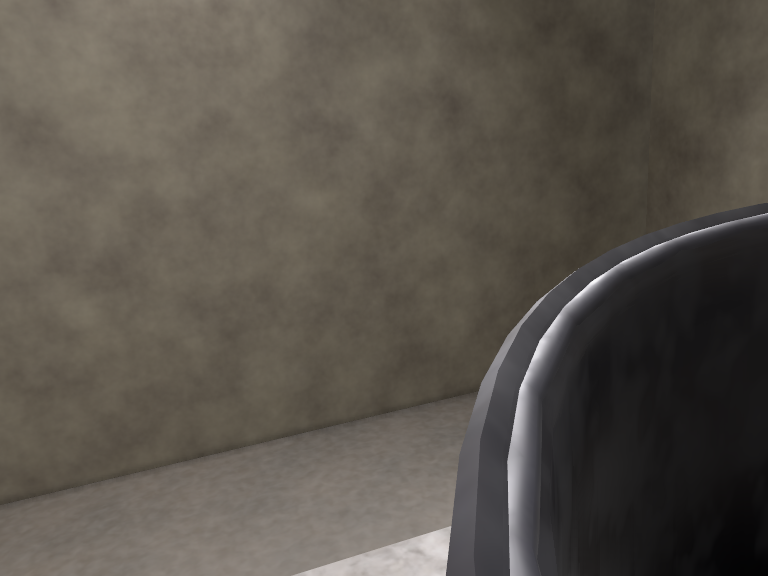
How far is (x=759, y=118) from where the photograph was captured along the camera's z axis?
263.0 cm

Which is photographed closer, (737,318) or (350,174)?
(737,318)

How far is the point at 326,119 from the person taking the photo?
8.903ft

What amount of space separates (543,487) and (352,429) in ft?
9.469

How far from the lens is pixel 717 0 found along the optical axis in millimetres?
2725

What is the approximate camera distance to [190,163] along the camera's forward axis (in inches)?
100.72

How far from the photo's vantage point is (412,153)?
2.886m

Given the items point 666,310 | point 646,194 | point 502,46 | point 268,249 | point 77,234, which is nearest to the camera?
point 666,310

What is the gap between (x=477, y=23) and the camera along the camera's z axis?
9.385 ft

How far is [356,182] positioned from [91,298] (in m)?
1.171

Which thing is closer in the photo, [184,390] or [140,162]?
[140,162]

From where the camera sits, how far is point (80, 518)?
245.9cm

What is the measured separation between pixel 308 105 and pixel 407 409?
4.874 feet

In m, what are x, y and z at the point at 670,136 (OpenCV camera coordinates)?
(1.353, -0.715, 3.074)

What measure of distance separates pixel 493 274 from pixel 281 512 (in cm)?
149.5

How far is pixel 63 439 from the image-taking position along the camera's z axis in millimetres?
2617

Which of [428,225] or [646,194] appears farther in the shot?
[646,194]

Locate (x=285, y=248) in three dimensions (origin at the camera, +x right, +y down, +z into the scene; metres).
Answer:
(-0.420, -0.168, 2.773)

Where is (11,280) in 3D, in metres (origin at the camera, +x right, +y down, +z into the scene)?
(-1.386, -0.028, 2.422)

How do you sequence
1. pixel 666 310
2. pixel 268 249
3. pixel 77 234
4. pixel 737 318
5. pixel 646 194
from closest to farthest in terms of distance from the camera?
1. pixel 666 310
2. pixel 737 318
3. pixel 77 234
4. pixel 268 249
5. pixel 646 194

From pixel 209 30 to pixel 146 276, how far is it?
0.982 meters

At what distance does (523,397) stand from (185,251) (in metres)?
2.563

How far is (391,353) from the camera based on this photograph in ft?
10.079
